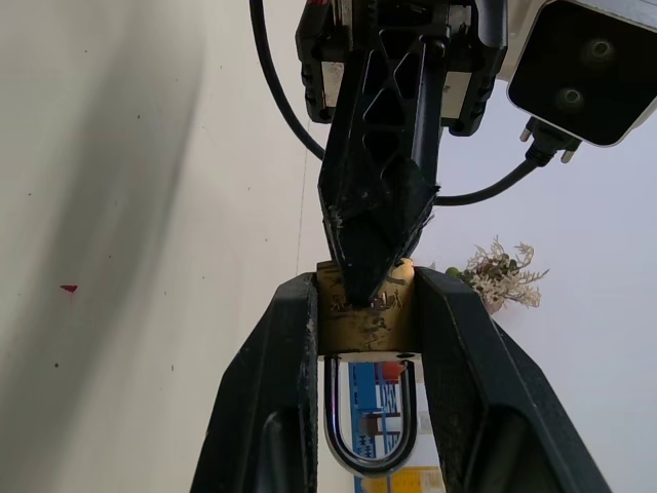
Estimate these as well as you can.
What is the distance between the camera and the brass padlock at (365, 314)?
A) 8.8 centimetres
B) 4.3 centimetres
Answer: A) 8.8 centimetres
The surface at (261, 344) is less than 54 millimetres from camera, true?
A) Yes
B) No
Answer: B) No
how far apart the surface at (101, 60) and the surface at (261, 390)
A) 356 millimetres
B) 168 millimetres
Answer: B) 168 millimetres
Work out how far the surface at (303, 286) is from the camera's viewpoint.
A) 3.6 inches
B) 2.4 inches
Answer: A) 3.6 inches
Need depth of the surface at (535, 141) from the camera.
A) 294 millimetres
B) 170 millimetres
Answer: B) 170 millimetres
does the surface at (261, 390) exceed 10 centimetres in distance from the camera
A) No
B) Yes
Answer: A) No
